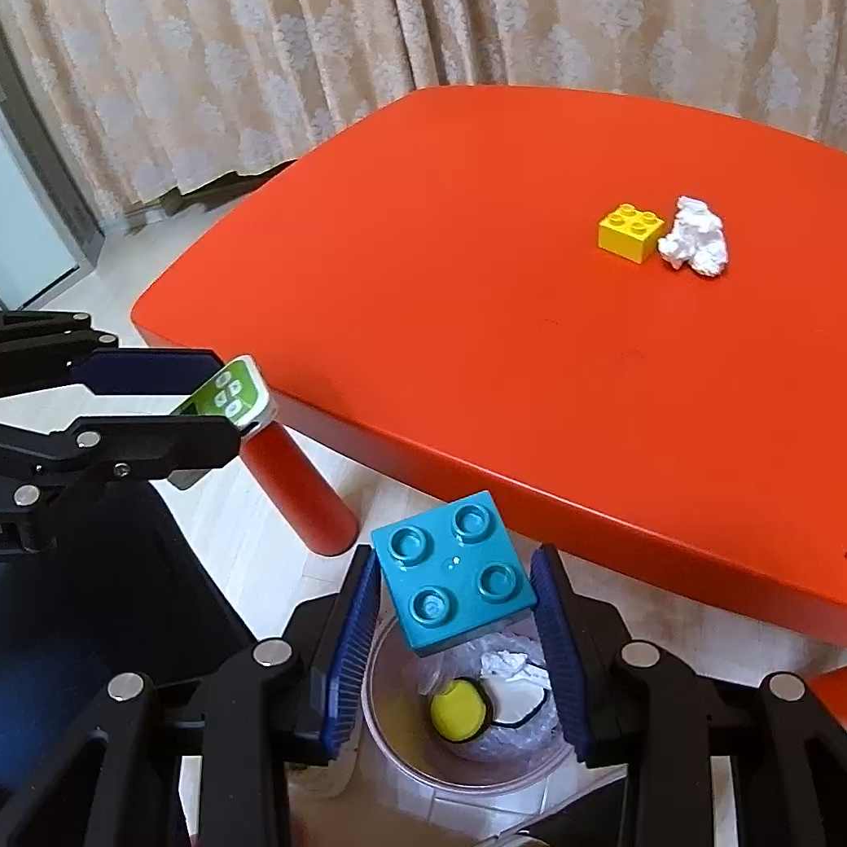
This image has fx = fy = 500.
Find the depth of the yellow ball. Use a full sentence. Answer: The camera's distance to the yellow ball comes out to 19.7 inches.
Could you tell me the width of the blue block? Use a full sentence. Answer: The real width of the blue block is roughly 1.2 inches.
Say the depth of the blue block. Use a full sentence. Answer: Looking through the camera, the blue block is about 4.4 inches away.
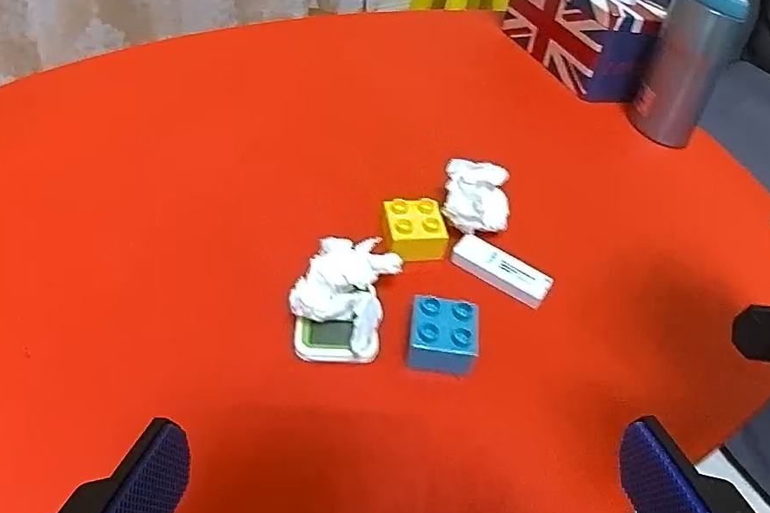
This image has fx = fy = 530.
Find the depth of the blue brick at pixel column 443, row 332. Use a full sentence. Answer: The camera's distance to the blue brick at pixel column 443, row 332 comes out to 9.9 inches.
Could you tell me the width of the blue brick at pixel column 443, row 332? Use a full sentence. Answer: The real width of the blue brick at pixel column 443, row 332 is roughly 1.3 inches.
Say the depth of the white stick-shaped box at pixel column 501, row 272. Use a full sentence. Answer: Looking through the camera, the white stick-shaped box at pixel column 501, row 272 is about 11.7 inches away.
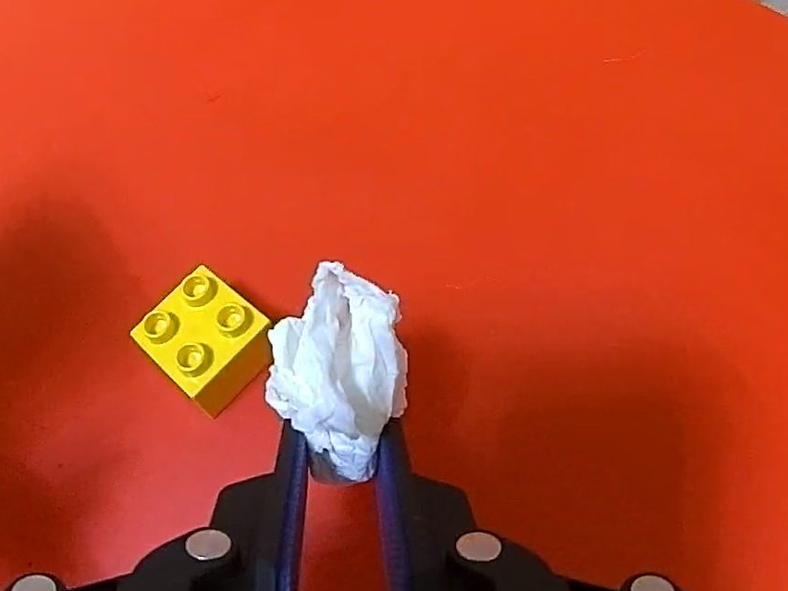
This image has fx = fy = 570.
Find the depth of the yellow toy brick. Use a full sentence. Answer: The camera's distance to the yellow toy brick comes out to 6.2 inches.
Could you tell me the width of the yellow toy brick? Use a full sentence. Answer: The real width of the yellow toy brick is roughly 1.4 inches.
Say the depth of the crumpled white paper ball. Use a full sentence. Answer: Looking through the camera, the crumpled white paper ball is about 4.2 inches away.
